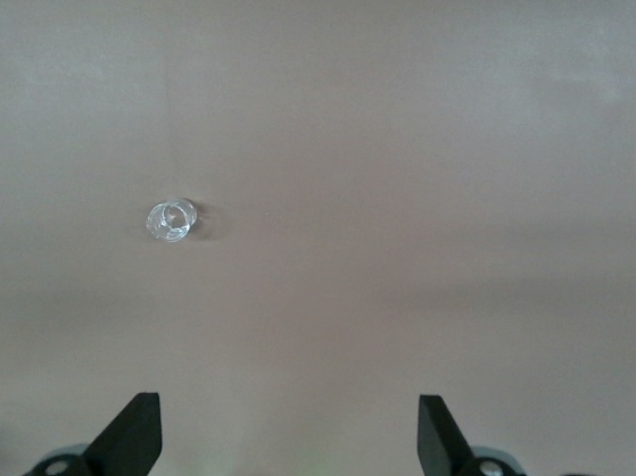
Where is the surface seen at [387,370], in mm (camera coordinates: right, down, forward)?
(104, 199, 654)

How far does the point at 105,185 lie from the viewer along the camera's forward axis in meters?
0.58

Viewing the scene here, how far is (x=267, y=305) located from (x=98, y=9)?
0.43 metres

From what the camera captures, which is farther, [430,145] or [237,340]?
[237,340]

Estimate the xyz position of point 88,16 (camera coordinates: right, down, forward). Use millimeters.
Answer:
(-276, -267, 532)

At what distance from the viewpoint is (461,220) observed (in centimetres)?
60.1

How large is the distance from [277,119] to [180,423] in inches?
18.72

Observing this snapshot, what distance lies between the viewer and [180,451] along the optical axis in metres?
0.68

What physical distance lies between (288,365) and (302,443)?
0.14m

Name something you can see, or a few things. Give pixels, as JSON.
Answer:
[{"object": "small clear glass", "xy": [168, 219]}]

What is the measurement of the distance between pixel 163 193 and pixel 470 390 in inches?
20.97

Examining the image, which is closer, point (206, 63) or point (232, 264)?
point (206, 63)

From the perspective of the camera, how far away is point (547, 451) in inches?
27.39

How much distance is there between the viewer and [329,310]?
0.63 meters

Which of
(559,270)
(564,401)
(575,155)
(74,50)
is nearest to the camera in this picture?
(74,50)

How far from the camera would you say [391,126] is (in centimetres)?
56.9

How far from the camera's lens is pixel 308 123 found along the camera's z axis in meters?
0.57

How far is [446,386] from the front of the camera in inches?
26.09
